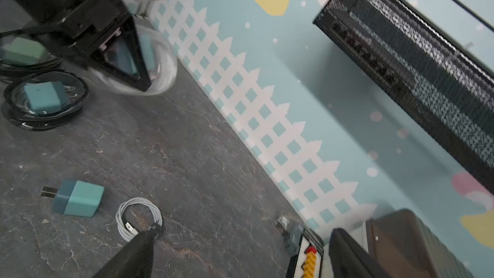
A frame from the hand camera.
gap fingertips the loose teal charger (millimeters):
252
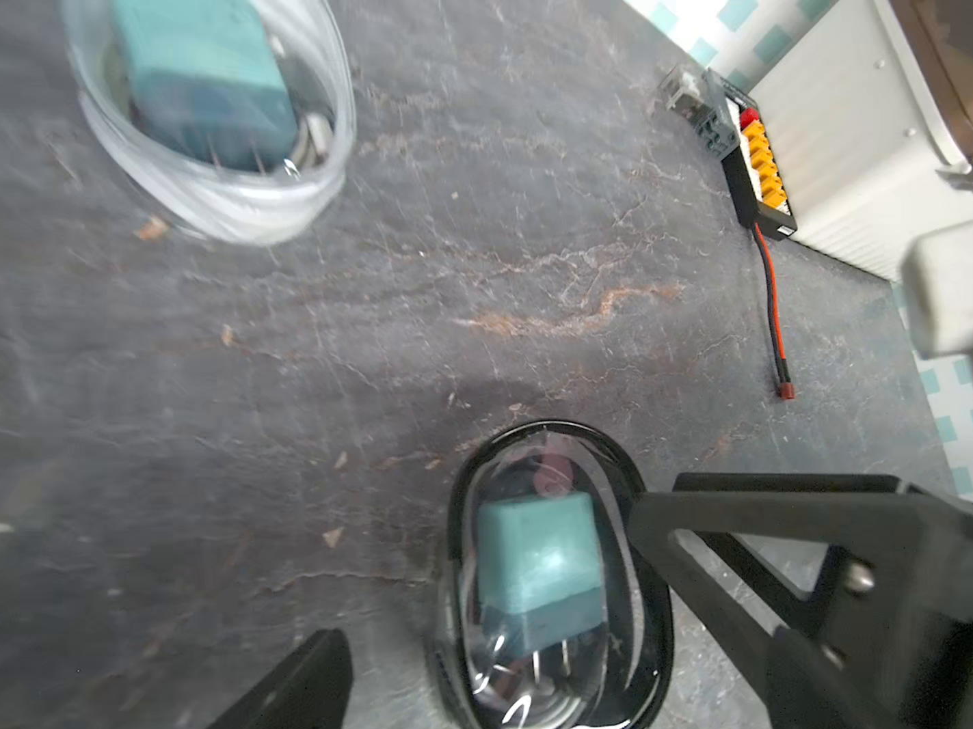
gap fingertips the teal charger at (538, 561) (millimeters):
56
